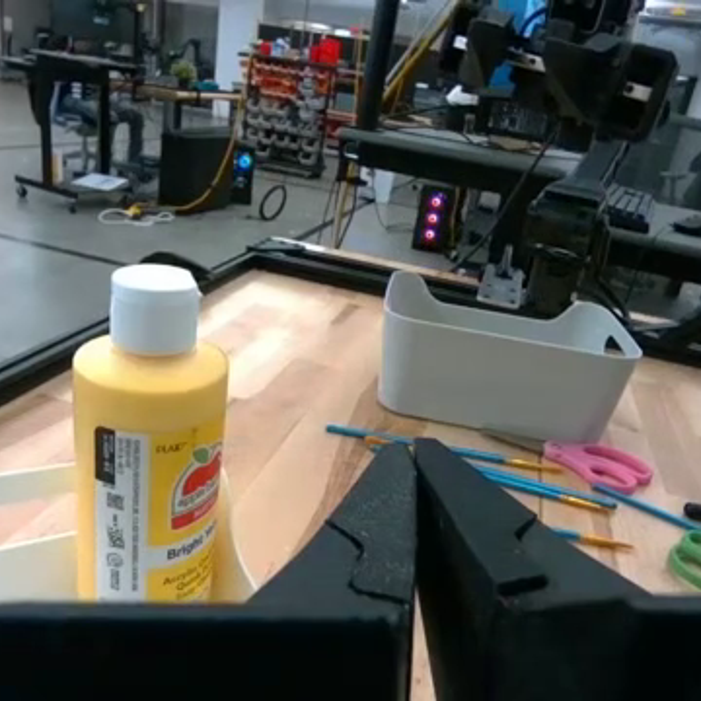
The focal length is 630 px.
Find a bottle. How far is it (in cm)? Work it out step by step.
Pixel: (150, 376)
Edge pixels: (74, 433), (222, 433)
Size in pixels = 222 − 74 = 148 px
True size ≈ 4.5 cm
Distance from the camera = focal length × true size ÷ size in pixels = 630 × 4.5 ÷ 148 = 19.2 cm
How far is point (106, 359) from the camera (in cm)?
19.0
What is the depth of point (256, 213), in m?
4.93
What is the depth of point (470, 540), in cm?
7.0
